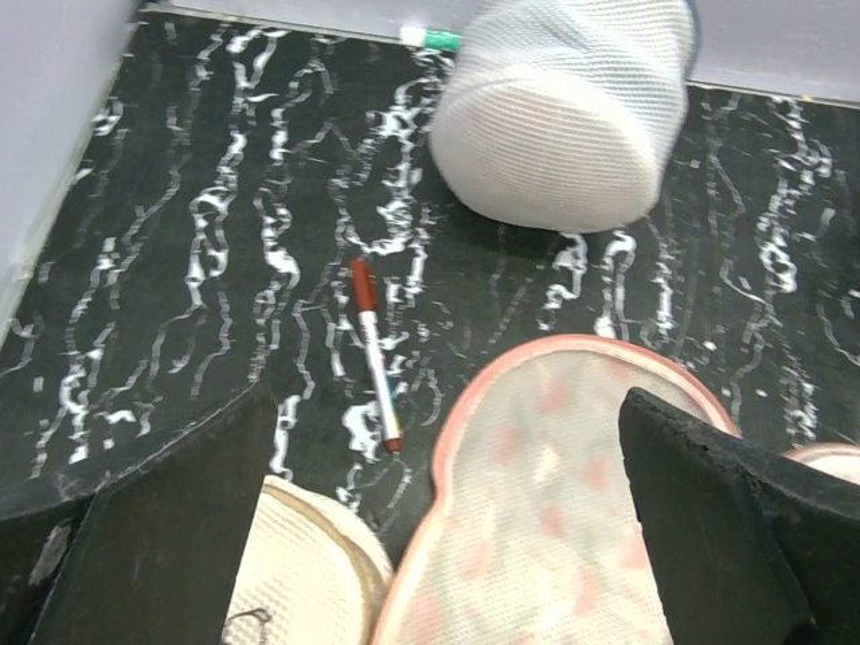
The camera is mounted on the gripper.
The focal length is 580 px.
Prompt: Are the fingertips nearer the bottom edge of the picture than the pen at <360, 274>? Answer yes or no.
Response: Yes

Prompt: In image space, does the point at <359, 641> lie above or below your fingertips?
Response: Below

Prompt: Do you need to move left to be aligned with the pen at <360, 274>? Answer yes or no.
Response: Yes

